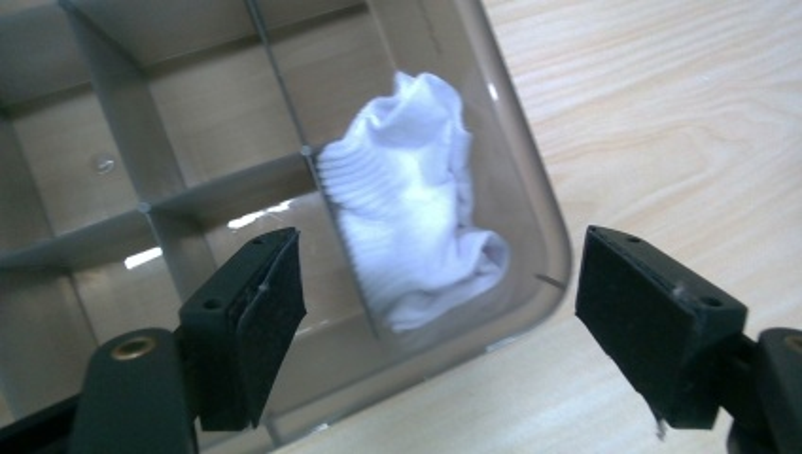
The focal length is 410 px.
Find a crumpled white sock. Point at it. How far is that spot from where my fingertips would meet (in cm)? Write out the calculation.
Where the fingertips would meet: pixel (436, 254), depth ≈ 11.4 cm
Crumpled white sock: pixel (417, 227), depth ≈ 15.1 cm
Ahead = object depth - fingertip depth = 15.1 - 11.4 = 3.7 cm
Right of the fingertips ≈ -0.4 cm
Down from the fingertips ≈ -0.7 cm
Total distance = √(ahead² + right² + down²) = √(3.7² + (-0.4)² + (-0.7)²) = 3.8 cm
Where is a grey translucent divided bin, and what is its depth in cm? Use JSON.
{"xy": [530, 178], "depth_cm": 12.8}
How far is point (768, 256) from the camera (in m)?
0.233
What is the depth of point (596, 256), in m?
0.091
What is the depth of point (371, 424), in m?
0.197
